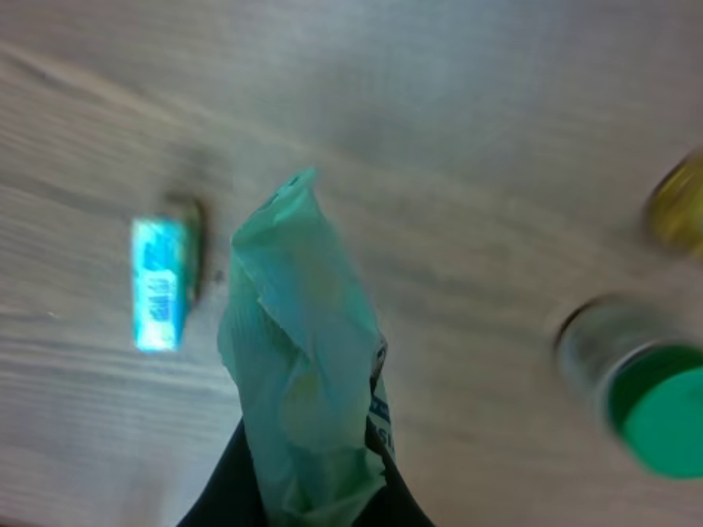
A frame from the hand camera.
1. Along the viewing direction, how far away is the surface at [218, 44]?
Approximately 25.2 cm
2. How far is the surface at [183, 274] to the surface at [182, 245]?
Approximately 1.8 cm
3. Depth of the surface at [183, 274] minus depth of the surface at [396, 505]?
Approximately 19.0 cm
4. Measure the surface at [8, 286] to the surface at [396, 505], straight line.
Approximately 33.3 cm
5. Give the 3D distance separating the surface at [336, 210] and the surface at [218, 44].
Approximately 11.2 cm
